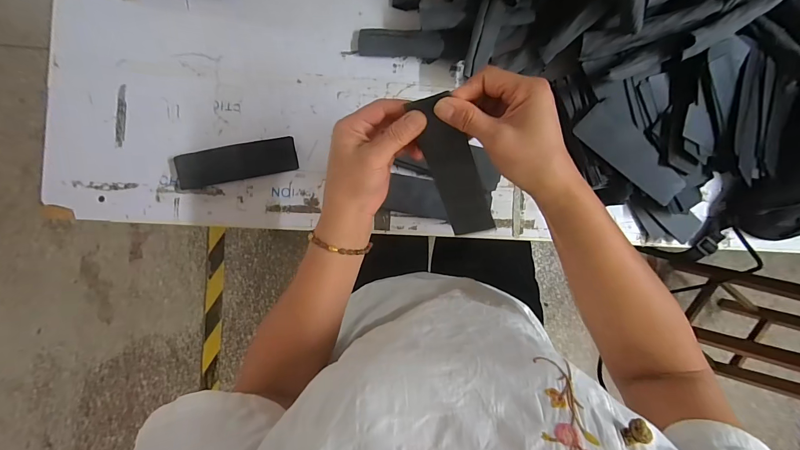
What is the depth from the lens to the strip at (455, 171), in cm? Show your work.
Opposite edges: (426, 97), (479, 232)
Physical span across the line of sight ≈ 13.8 cm
Apparent span = √((479 − 426)² + (232 − 97)²) = 145 px
Focal length ≈ 350 px
Distance = focal length × physical span / apparent span = 350 × 13.8 / 145 = 33.3 cm
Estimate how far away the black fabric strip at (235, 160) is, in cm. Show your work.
Opposite edges: (176, 174), (296, 151)
Physical span across the line of sight ≈ 16.1 cm
Apparent span = √((296 − 176)² + (174 − 151)²) = 122 px
Distance = focal length × physical span / apparent span = 350 × 16.1 / 122 = 46.2 cm
